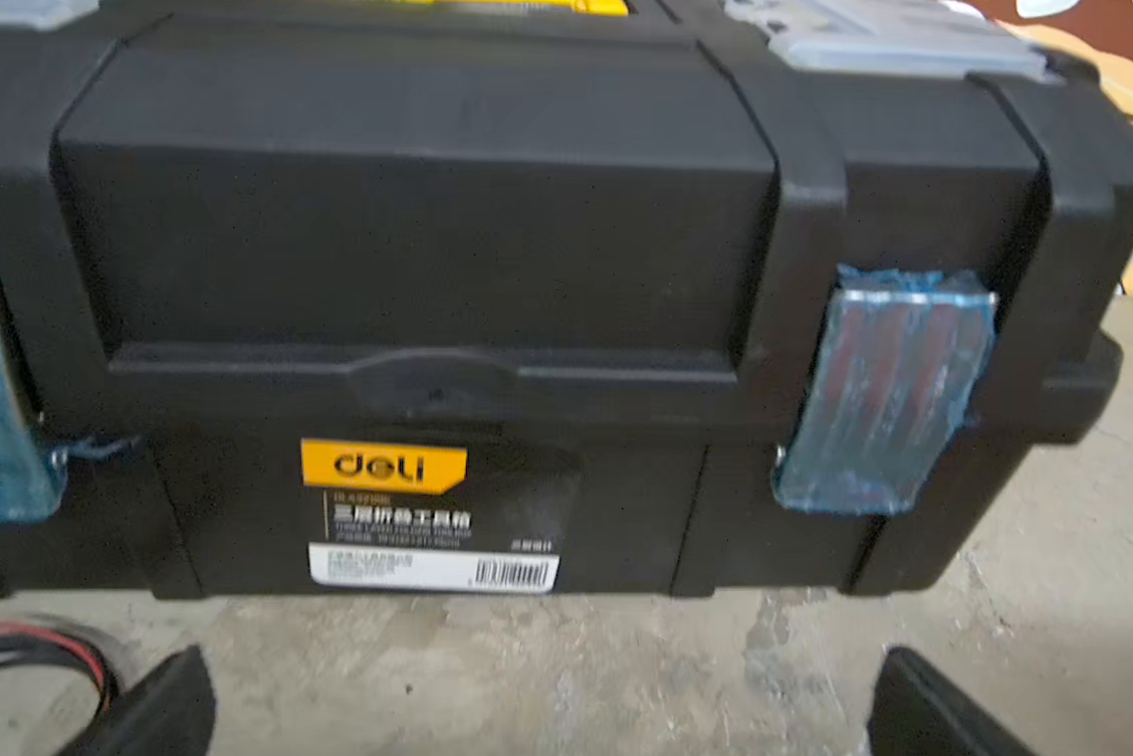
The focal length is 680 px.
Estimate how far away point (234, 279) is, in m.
0.168
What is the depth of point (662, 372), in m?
0.182
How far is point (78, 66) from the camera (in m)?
0.156
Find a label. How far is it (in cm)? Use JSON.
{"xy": [344, 565], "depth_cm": 23.1}
